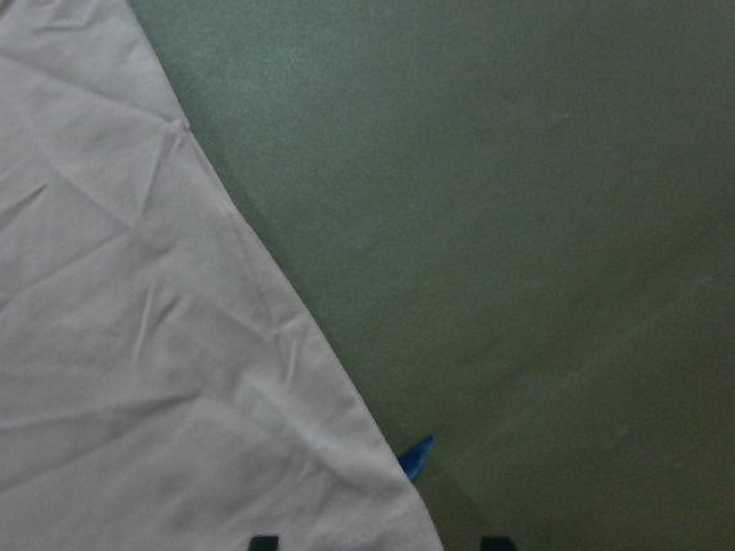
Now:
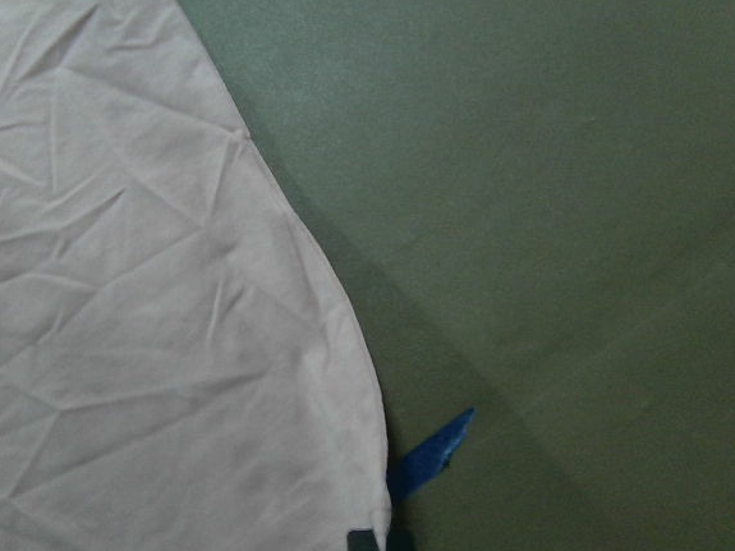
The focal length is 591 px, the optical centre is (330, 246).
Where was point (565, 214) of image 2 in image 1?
[536, 219]
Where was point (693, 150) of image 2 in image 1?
[674, 152]
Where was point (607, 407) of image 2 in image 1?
[582, 435]
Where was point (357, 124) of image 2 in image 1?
[309, 117]
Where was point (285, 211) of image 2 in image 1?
[230, 211]
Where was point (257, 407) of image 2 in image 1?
[188, 433]
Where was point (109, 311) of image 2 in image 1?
[22, 322]
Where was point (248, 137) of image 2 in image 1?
[187, 128]
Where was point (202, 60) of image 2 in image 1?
[139, 43]
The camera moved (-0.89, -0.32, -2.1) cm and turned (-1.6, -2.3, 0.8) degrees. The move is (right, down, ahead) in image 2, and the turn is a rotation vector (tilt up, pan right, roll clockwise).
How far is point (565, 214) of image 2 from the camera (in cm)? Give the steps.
Match in image 1: (536, 219)
Lens distortion: small
Corrected for the turn = (536, 219) rotated by (1.6, 2.3, -0.8) degrees = (563, 199)
Shift in y = 199 − 214 = -15 px
Pixels from centre = 199 − 246 = -47 px
Depth = (focal length × move down − pixels from centre × move ahead) ÷ shift = (591 × (-0.32) − (-47) × (-2.1)) ÷ (-15) = (-189.12 − 98.7) ÷ (-15) = -287.82 ÷ (-15) = 19.2 cm
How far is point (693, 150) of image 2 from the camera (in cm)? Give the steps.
Match in image 1: (674, 152)
Lens distortion: small
Corrected for the turn = (674, 152) rotated by (1.6, 2.3, -0.8) degrees = (707, 127)
Shift in y = 127 − 150 = -23 px
Pixels from centre = 127 − 246 = -119 px
Depth = (focal length × move down − pixels from centre × move ahead) ÷ shift = (591 × (-0.32) − (-119) × (-2.1)) ÷ (-23) = (-189.12 − 249.9) ÷ (-23) = -439.02 ÷ (-23) = 19.1 cm
